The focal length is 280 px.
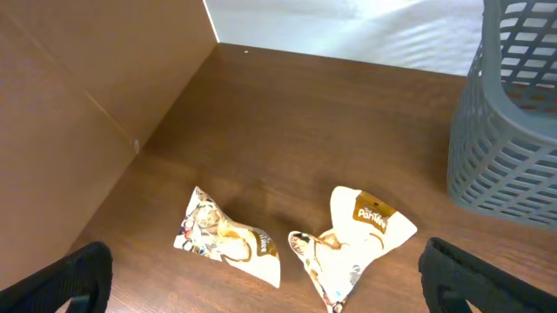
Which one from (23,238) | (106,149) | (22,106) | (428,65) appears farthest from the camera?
(428,65)

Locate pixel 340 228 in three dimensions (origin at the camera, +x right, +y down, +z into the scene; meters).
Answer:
(0.103, 0.120, 0.479)

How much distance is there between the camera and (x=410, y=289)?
0.450m

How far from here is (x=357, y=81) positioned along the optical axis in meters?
0.704

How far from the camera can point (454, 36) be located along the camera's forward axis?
599mm

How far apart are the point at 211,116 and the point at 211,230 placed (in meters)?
0.326

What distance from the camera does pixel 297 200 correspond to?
0.559m

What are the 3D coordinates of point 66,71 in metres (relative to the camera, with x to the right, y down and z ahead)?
(-0.376, -0.151, 0.492)

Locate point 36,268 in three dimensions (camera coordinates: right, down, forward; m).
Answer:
(-0.458, 0.209, 0.526)

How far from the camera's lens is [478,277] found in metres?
0.072

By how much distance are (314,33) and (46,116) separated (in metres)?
0.601

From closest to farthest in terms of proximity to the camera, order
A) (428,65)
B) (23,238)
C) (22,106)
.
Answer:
(22,106), (23,238), (428,65)

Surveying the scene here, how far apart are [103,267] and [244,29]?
0.811 meters

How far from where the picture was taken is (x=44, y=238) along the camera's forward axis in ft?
1.729

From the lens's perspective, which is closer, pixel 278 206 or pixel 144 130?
pixel 278 206

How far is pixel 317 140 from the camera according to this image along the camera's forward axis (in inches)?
24.69

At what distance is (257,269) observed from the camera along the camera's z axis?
1.574 ft

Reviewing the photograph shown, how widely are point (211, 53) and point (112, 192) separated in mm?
480

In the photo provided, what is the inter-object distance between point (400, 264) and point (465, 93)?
0.306 meters

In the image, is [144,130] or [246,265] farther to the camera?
[144,130]

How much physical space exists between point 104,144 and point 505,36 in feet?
2.642

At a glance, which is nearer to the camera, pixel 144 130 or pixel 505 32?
pixel 505 32

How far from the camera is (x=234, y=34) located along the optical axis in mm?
827
